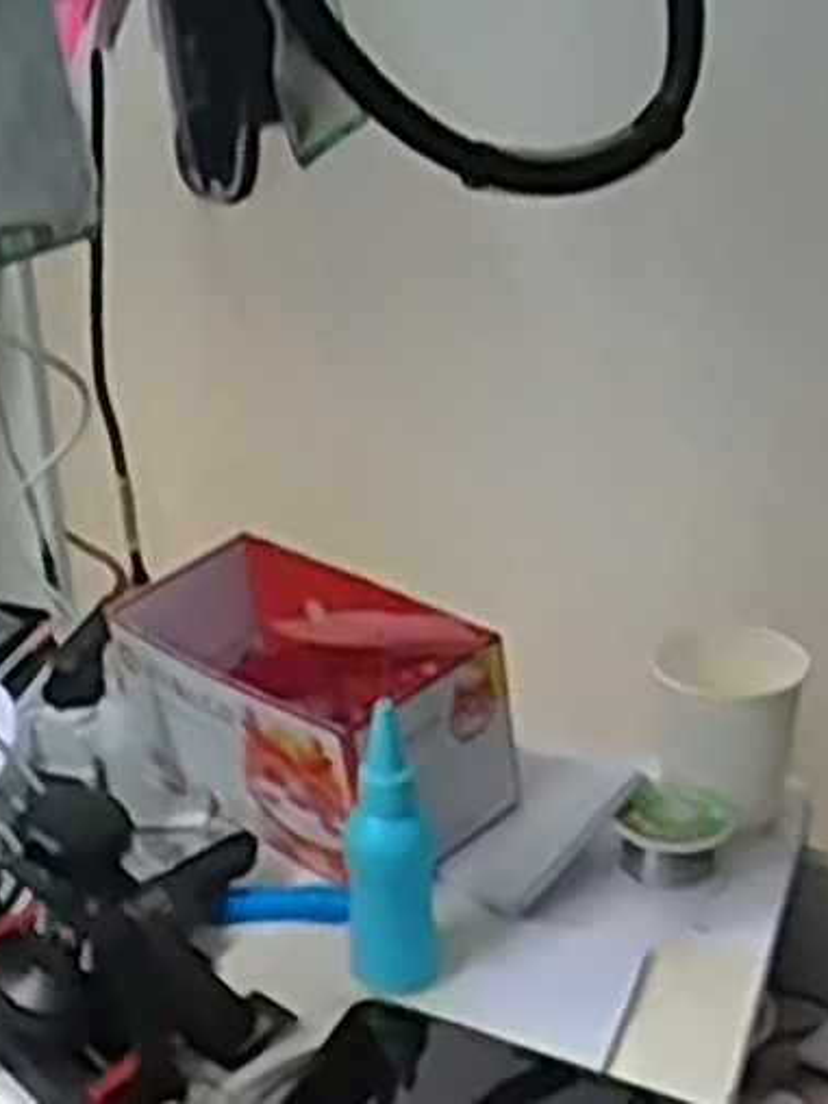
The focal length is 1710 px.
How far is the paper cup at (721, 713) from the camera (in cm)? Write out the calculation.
Edge pixels: (737, 622), (737, 826)
Actual span ≈ 9.4 cm
Span in the image = 826 - 622 = 204 px
Depth = focal length * actual span / span in the image = 1710 * 9.4 / 204 = 78.8 cm
